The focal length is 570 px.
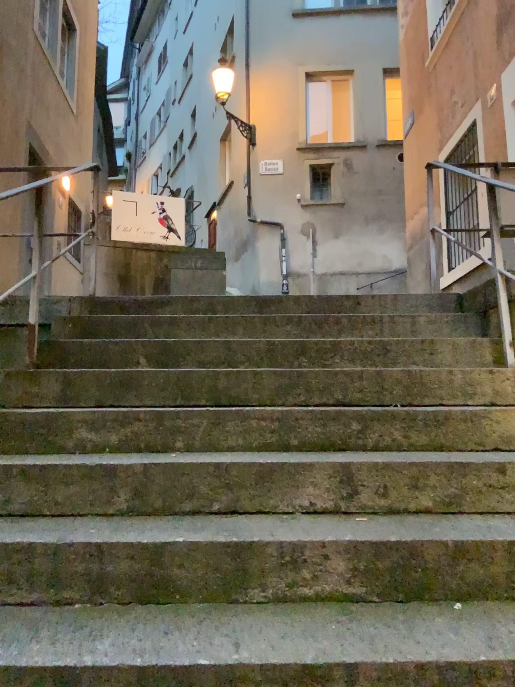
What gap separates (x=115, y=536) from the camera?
1.52 meters

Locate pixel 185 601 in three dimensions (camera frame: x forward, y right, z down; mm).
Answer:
(1458, -183, 679)

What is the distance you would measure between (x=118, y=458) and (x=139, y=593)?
51 cm

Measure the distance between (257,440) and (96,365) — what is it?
1037 mm

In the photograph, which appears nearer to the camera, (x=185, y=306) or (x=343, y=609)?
(x=343, y=609)

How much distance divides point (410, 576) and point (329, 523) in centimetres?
26

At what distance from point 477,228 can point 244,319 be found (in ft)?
5.39

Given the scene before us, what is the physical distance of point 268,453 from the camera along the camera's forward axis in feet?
6.47

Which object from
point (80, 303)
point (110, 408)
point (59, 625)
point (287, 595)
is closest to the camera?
point (59, 625)

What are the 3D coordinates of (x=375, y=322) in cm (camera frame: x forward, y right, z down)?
(319, 67, -8)

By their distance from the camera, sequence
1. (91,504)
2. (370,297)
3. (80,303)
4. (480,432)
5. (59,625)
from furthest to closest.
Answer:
(80,303), (370,297), (480,432), (91,504), (59,625)

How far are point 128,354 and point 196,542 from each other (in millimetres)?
1499

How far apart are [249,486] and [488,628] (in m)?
0.78

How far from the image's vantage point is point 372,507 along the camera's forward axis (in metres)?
1.80

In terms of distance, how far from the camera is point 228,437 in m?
2.10

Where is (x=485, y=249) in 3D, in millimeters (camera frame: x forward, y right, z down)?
(3496, 1407, -531)

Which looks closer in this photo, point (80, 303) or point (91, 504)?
point (91, 504)

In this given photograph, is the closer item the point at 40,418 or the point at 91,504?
the point at 91,504

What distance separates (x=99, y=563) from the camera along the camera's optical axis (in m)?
1.48

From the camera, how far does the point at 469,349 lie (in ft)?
9.61

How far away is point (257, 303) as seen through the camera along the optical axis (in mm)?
3658

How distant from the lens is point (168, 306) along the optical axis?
358cm

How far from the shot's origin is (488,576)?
1.48 meters
